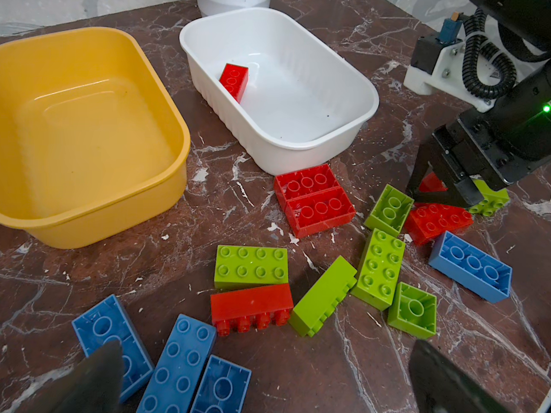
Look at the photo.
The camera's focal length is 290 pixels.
Input: Sweeping sideways from the photo's centre, which direction gets you to the blue brick at (171,387) before you hit the edge, left or right?
Output: left
Input: To tow the blue brick at (171,387) toward the nearer side edge of the picture, do you pull it right?
Output: no
